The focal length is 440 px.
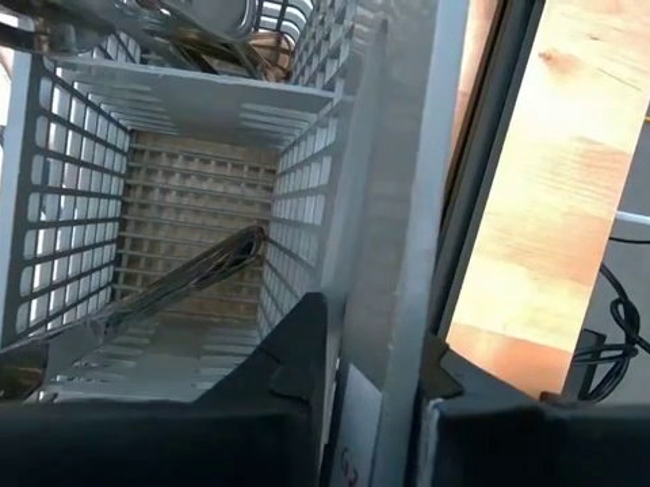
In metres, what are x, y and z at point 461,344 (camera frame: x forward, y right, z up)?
(0.291, 0.088, -0.065)

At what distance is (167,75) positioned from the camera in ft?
0.432

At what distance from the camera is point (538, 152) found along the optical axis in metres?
0.291

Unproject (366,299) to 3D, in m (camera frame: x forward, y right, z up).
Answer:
(0.081, 0.007, -0.010)

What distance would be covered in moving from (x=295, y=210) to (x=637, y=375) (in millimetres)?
1364

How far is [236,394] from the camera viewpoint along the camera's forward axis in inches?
2.35

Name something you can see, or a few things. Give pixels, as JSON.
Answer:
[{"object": "knife", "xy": [191, 271]}]

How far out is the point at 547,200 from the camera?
0.296m

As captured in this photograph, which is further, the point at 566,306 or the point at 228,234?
the point at 566,306

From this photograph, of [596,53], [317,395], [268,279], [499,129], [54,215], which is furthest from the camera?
[596,53]

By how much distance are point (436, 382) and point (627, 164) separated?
316mm

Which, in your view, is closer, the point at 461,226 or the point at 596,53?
the point at 461,226

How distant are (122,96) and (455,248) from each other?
200mm

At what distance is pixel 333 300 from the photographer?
0.099 m

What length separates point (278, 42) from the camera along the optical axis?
24.8 cm

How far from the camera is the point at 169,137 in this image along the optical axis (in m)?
0.240

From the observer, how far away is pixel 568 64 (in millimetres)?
291

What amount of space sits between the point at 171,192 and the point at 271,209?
0.187 feet
